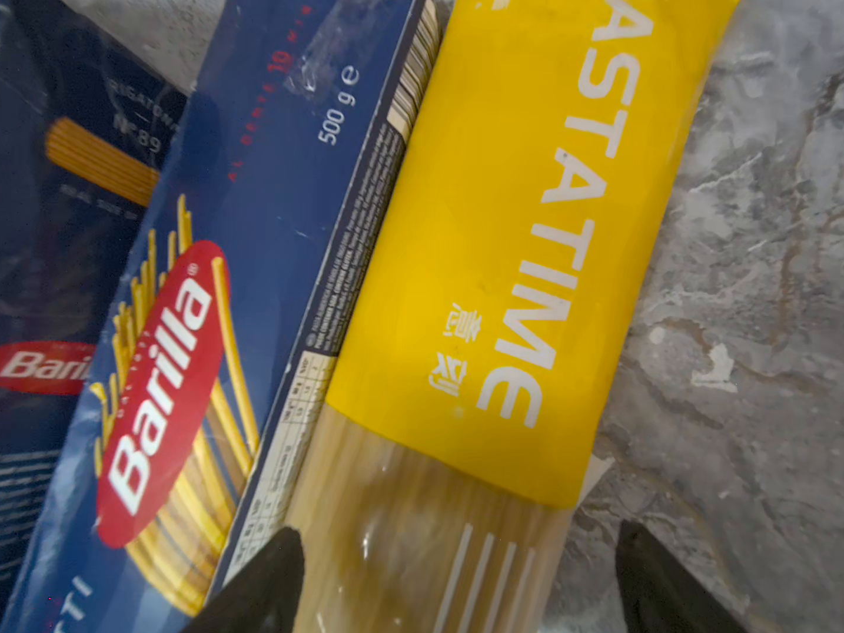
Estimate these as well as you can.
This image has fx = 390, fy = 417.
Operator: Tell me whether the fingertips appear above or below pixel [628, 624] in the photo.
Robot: Above.
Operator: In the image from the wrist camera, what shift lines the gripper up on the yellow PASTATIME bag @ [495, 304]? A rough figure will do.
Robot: Right 12 mm, up 45 mm.
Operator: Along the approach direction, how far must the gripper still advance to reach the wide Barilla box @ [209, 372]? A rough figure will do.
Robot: Roughly 30 mm.
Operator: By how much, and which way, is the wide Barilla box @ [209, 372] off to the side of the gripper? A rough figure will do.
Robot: Left 66 mm.
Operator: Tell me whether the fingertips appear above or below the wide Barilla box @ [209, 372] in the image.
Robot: Below.
